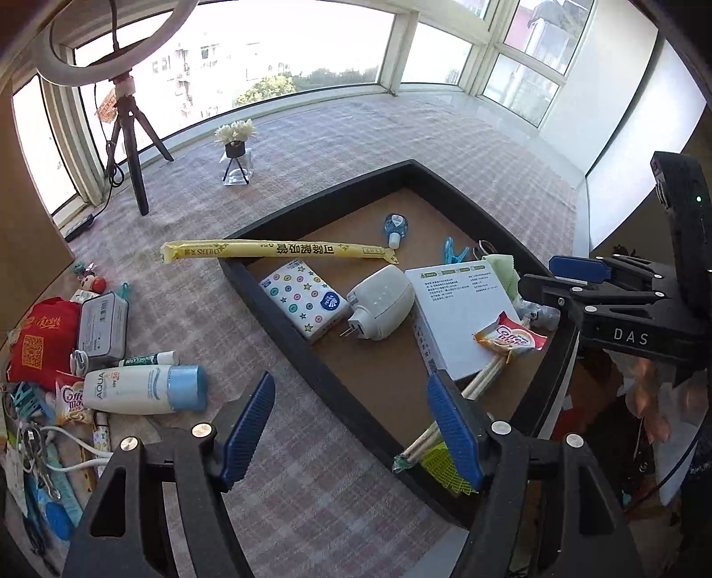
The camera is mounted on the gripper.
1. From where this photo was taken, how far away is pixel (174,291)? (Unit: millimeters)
It's 263 mm away.
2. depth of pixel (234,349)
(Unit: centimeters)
About 24.5 cm.
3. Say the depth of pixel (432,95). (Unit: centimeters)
83.2 cm, roughly.
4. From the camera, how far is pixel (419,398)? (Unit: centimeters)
Around 24.7 cm.
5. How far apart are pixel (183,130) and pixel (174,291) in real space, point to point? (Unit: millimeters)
Estimated: 404 mm.
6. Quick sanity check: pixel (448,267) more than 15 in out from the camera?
No.
